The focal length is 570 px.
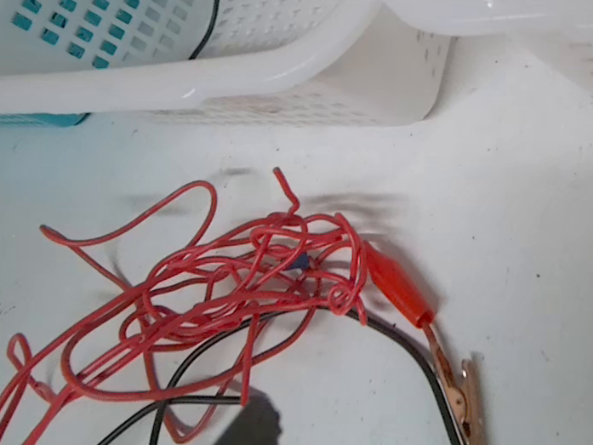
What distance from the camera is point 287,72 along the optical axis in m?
0.168

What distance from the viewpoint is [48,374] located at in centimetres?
36.7

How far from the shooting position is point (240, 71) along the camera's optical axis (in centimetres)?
18.0

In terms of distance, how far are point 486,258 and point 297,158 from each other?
0.395 feet

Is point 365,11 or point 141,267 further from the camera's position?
point 141,267

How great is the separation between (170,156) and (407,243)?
18.0 cm

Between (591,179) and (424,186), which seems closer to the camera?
(591,179)

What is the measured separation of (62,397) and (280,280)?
99 millimetres

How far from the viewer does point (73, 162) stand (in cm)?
43.5

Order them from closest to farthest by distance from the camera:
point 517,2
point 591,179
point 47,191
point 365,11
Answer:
point 517,2
point 365,11
point 591,179
point 47,191

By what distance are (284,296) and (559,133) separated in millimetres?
131

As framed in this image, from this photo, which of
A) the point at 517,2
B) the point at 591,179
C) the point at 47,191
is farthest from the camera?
the point at 47,191

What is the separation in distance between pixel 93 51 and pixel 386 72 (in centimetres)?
21.3

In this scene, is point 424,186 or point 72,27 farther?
point 72,27

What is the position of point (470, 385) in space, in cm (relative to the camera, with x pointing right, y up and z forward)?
(6.3, -5.4, 20.8)

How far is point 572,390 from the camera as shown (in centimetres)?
18.8

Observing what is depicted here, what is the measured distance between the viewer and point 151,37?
37.6cm

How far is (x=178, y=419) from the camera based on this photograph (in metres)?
0.297

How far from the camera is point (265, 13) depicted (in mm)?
356

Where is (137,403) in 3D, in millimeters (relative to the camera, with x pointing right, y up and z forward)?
(-68, -75, 316)

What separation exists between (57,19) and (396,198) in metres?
0.221

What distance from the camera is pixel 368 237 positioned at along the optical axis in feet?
0.851

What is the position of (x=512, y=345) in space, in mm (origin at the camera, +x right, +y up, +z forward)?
(78, -42, 205)
